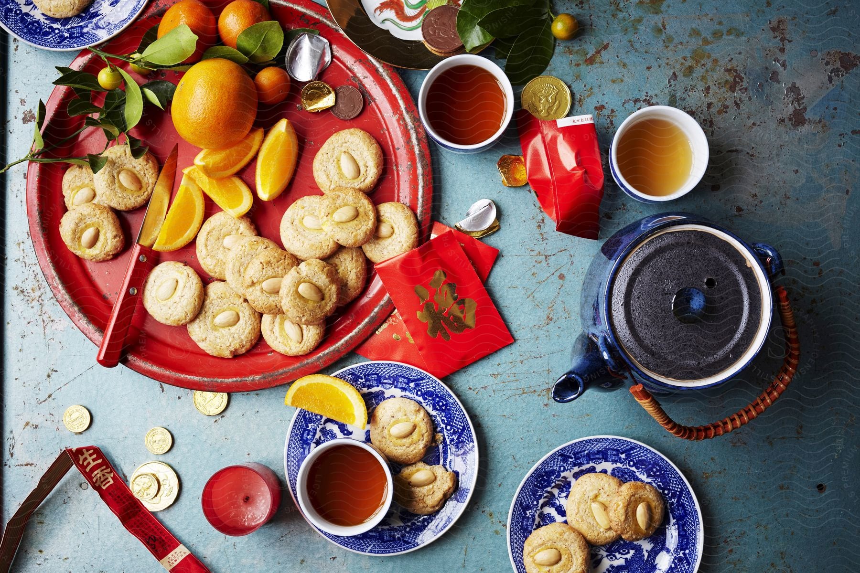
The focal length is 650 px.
(1) Depth of the blue and white willow plate seen at <444, 453> from the viewer? Tell me briefly.
Solution: 55 centimeters or so.
(2) How wide does the hand have to open to take the teapot lid seen at <691, 305>? Tell me briefly.
Solution: Roughly 11 centimeters.
(3) gripper aperture needed for the red envelope with gold foil seen at <443, 305>? Tell me briefly.
Solution: It measures about 7 centimeters.
